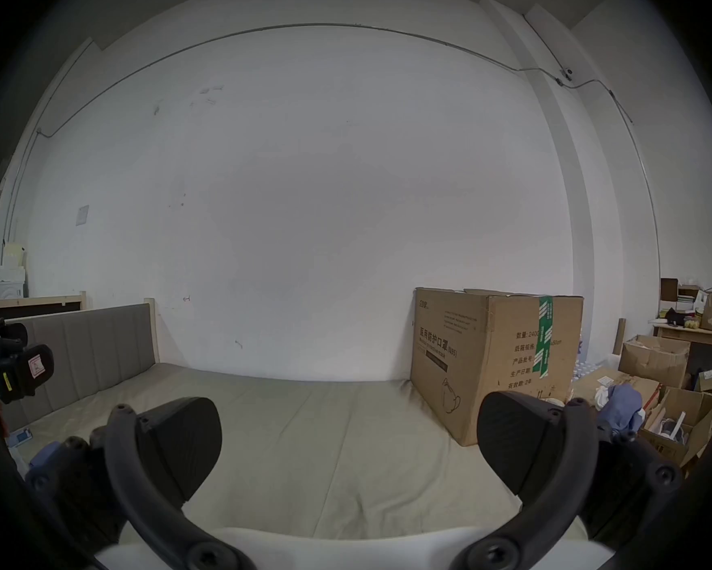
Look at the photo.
Prompt: What's the spatial distance between the surface at [217, 146] and the surface at [223, 213] in inches?
Response: Roughly 18.1 inches.

Prompt: If I'm looking through this camera, how far away is the surface at [225, 369] in inches?
Response: Roughly 42.8 inches.

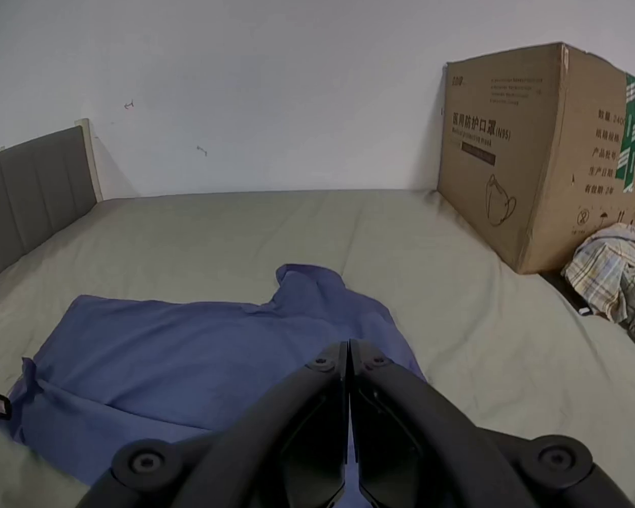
Prompt: What's the spatial distance between the surface at [252, 386] and the surface at [490, 345] in inches?
Response: Roughly 13.8 inches.

Prompt: If I'm looking through this camera, how far away is the surface at [540, 161] in inches?
Response: Roughly 16.9 inches.

